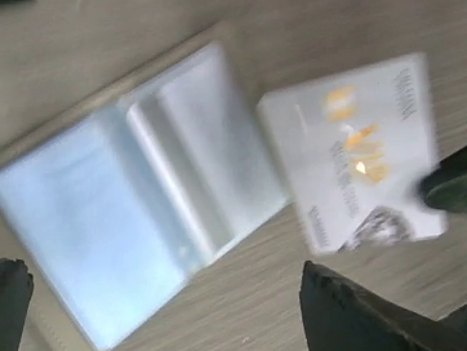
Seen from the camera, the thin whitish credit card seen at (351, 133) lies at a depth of 18 cm.
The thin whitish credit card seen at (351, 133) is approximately 5 cm in width.
